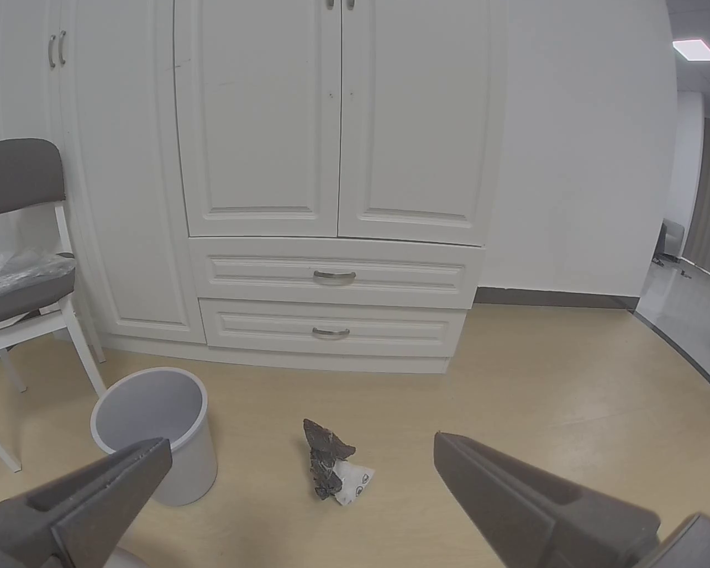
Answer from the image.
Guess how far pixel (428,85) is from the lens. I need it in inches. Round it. 23 inches.
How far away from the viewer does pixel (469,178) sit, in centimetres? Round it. 69 centimetres.
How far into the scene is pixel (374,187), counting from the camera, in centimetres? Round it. 68 centimetres.
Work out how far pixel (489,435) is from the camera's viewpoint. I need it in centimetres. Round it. 73 centimetres.
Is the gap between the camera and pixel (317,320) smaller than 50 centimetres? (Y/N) N.
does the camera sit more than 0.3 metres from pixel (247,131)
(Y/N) Y.
